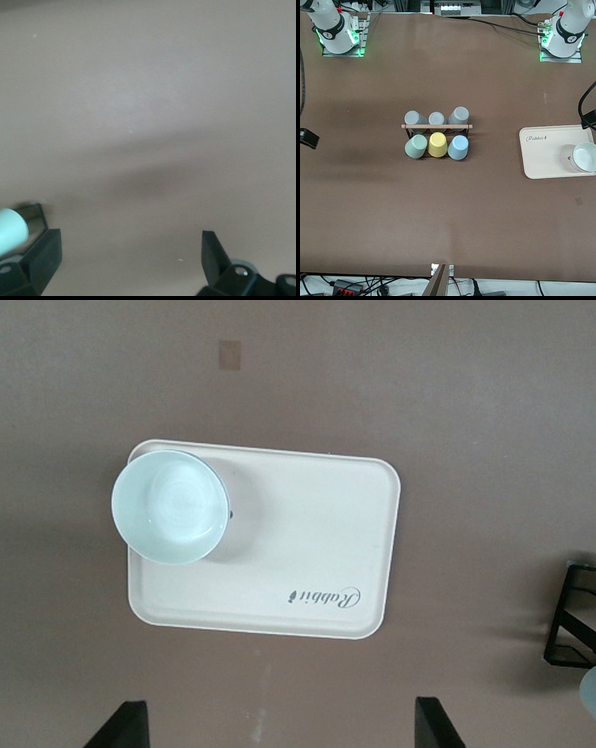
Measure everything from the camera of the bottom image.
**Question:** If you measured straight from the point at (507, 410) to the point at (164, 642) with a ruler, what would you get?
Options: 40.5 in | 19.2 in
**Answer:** 19.2 in

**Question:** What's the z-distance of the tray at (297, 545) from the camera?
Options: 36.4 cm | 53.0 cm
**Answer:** 53.0 cm

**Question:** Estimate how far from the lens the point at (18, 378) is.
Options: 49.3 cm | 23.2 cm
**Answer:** 49.3 cm

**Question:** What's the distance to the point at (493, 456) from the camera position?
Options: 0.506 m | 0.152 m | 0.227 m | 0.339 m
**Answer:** 0.506 m

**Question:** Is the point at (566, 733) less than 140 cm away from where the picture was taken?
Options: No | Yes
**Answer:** Yes

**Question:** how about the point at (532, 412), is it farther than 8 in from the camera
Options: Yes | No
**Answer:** Yes

